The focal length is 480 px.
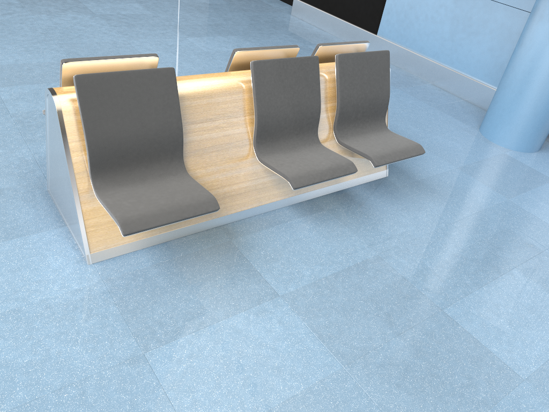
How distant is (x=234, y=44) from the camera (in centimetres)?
577

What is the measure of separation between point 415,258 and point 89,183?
74.6 inches

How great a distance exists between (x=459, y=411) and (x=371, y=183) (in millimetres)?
1822

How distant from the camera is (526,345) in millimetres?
2445

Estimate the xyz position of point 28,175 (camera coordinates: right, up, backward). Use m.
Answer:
(-1.53, 0.19, -2.97)

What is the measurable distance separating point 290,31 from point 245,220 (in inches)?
177

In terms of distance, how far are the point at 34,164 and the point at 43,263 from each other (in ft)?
3.16

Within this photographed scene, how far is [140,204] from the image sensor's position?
2244 mm

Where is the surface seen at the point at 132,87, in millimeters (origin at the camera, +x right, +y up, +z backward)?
(-685, 569, -2288)

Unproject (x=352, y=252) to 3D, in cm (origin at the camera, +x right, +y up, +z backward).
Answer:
(47, -28, -284)

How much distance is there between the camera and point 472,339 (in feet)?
7.93

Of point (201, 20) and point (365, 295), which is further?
point (201, 20)

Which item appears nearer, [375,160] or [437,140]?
[375,160]

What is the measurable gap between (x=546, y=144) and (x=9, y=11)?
6.01m

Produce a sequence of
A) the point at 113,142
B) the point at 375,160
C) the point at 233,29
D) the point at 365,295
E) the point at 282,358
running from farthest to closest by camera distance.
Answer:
1. the point at 233,29
2. the point at 375,160
3. the point at 365,295
4. the point at 113,142
5. the point at 282,358

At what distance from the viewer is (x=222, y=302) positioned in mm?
2358

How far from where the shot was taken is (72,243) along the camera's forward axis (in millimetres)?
2538

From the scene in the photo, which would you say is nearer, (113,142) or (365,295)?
(113,142)

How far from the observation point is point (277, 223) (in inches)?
117

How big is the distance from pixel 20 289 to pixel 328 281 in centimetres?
153

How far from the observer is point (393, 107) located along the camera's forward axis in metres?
4.89

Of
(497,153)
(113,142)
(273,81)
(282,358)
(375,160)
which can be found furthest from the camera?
(497,153)

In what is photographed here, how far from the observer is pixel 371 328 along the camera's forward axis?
237cm
